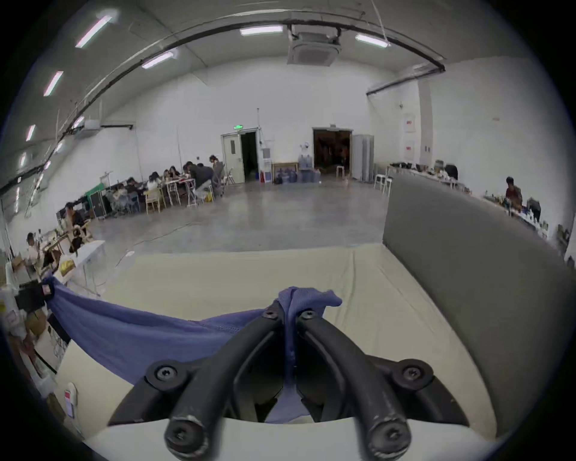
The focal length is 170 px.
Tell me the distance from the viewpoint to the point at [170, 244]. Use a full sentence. The point at [170, 244] sits 231.2 centimeters from the camera.
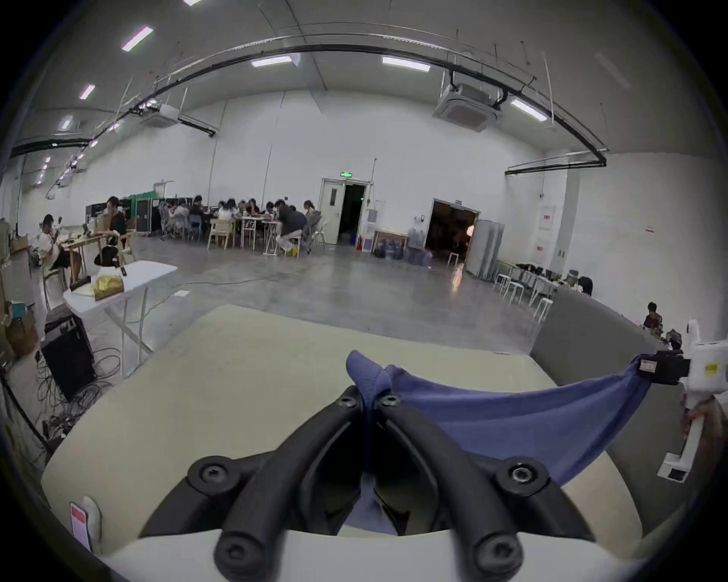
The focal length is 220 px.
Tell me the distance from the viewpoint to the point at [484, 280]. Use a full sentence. The point at [484, 280] sits 593.4 centimeters from the camera.
